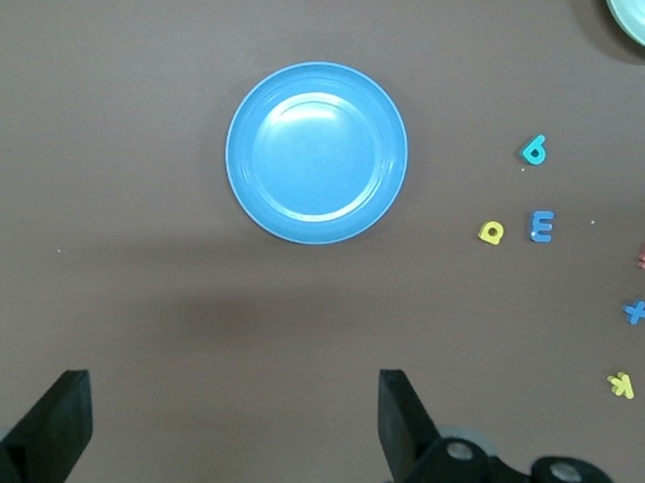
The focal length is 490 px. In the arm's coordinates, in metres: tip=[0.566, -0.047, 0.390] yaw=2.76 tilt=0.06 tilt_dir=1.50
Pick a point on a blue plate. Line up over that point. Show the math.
Blue plate: pixel (318, 147)
Where the gripper would land: (252, 203)
Gap right in the image ≈ 0.074 m
Gap up in the image ≈ 0.060 m
Image right, in the arm's axes = (cos(yaw), sin(yaw)) = (cos(2.76), sin(2.76)) = (-0.928, 0.372)
Image up, in the arm's axes = (-sin(yaw), cos(yaw)) = (-0.372, -0.928)
Move = gap right × image right + gap up × image up = 0.074 × (-0.928, 0.372) + 0.060 × (-0.372, -0.928) = (-0.091, -0.028) m
Goal = tip + move = (0.566, -0.047) + (-0.091, -0.028) = (0.475, -0.075) m
Length of the move = √((-0.091)² + (-0.028)²) = 0.095 m
Lined up to begin with (within 0.02 m)? 0.095 ≥ 0.02, so no
